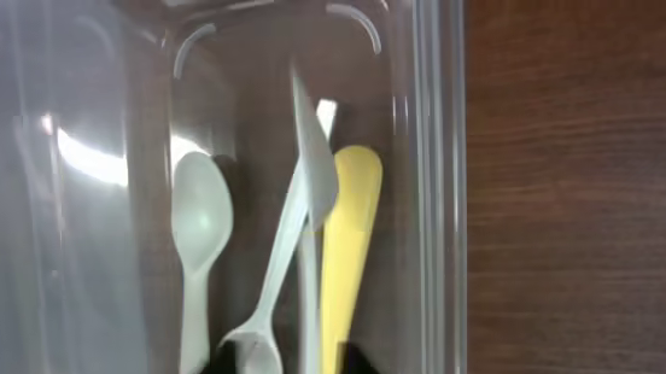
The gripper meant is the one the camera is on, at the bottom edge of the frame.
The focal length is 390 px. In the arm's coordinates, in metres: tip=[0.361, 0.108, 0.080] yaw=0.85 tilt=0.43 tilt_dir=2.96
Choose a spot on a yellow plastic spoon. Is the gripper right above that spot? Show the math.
Yellow plastic spoon: at (350, 243)
Going straight down, the gripper lands at: (331, 285)
Offset right in the image ≈ 0.008 m
Offset up in the image ≈ 0.019 m
Image right, in the arm's axes = (cos(yaw), sin(yaw)) = (cos(0.85), sin(0.85)) = (0.660, 0.751)
Image up, in the arm's axes = (-sin(yaw), cos(yaw)) = (-0.751, 0.660)
Move = offset right · image right + offset up · image up = 0.008 · (0.660, 0.751) + 0.019 · (-0.751, 0.660) = (-0.009, 0.019) m
Target = tip + move = (0.361, 0.108) + (-0.009, 0.019) = (0.352, 0.127) m
Distance to move = √((-0.009)² + 0.019²) = 0.021 m
Lined up (within 0.02 m)? 0.021 ≥ 0.02, so no
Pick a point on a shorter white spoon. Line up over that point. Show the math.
Shorter white spoon: at (199, 217)
Going straight down, the gripper lands at: (331, 285)
Offset right in the image ≈ -0.063 m
Offset up in the image ≈ 0.029 m
Image right, in the arm's axes = (cos(yaw), sin(yaw)) = (cos(0.85), sin(0.85)) = (0.660, 0.751)
Image up, in the arm's axes = (-sin(yaw), cos(yaw)) = (-0.751, 0.660)
Move = offset right · image right + offset up · image up = -0.063 · (0.660, 0.751) + 0.029 · (-0.751, 0.660) = (-0.063, -0.028) m
Target = tip + move = (0.361, 0.108) + (-0.063, -0.028) = (0.298, 0.080) m
Distance to move = √((-0.063)² + (-0.028)²) = 0.069 m
Already lined up (within 0.02 m)? 0.069 ≥ 0.02, so no
